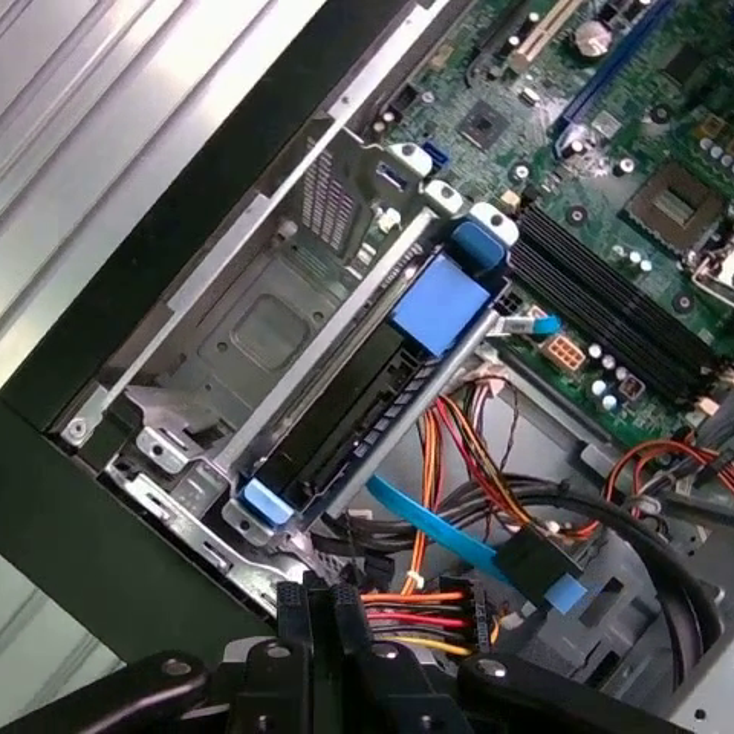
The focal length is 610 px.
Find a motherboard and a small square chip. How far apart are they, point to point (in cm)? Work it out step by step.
Motherboard: pixel (609, 121), depth ≈ 33.8 cm
Small square chip: pixel (483, 123), depth ≈ 33.7 cm
Difference in the image plane ≈ 7.2 cm
Depth difference = 33.8 − 33.7 = 0.1 cm
Total distance = √(difference in the image plane² + depth difference²) = √(7.2² + 0.1²) = 7.2 cm
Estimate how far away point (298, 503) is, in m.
0.20
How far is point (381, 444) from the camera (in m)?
0.20
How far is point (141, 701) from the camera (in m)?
0.09
